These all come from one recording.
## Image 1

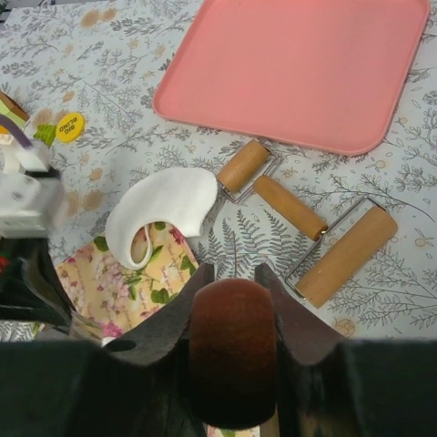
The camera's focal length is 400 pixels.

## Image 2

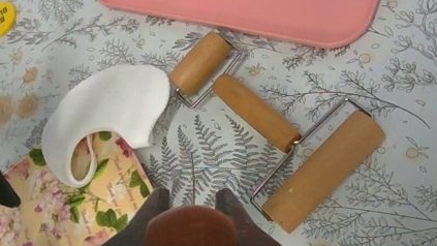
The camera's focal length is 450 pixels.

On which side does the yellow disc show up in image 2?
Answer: left
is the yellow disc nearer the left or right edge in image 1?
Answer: left
